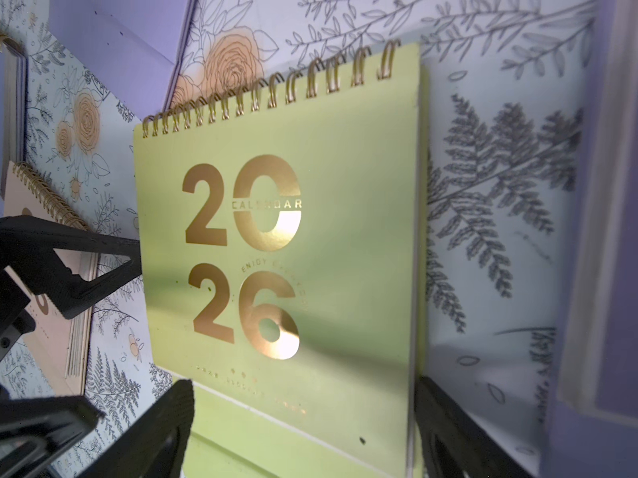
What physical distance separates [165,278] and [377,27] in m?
0.15

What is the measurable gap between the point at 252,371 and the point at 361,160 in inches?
4.07

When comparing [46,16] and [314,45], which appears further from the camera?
[46,16]

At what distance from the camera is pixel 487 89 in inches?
3.38

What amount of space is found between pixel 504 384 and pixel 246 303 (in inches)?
3.92

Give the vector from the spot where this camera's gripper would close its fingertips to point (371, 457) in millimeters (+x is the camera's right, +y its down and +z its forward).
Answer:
(26, 26, 8)

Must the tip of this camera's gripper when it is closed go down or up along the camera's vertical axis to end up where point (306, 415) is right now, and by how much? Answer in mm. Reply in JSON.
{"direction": "down", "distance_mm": 21}

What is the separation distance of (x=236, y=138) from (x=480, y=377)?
12.3 cm

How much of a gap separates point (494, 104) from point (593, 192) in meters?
0.03

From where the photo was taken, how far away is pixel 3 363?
368 mm

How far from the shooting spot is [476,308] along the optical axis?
0.308ft

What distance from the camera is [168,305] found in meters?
0.15

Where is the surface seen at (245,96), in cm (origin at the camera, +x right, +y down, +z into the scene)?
(-3.0, -5.3, 10.6)

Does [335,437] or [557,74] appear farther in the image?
[335,437]

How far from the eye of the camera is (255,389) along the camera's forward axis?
0.13m

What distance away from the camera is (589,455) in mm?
86

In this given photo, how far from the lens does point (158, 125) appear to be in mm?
132

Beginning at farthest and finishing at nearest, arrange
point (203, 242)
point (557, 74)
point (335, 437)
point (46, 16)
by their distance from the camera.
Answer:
point (46, 16) > point (203, 242) > point (335, 437) > point (557, 74)

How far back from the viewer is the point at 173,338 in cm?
15.1

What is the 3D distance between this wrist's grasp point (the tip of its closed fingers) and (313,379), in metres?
0.02

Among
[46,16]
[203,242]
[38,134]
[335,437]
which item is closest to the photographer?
[335,437]

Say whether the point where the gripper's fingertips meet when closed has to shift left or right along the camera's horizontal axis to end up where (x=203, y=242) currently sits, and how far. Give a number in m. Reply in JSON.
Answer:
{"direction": "left", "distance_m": 0.050}

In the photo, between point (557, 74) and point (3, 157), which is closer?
point (557, 74)

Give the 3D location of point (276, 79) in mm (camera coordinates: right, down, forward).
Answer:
(-19, -64, 115)

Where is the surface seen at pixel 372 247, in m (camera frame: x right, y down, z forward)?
(0.017, 0.003, 0.092)

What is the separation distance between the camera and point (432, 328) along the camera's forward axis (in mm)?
101

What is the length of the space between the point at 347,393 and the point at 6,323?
195 millimetres
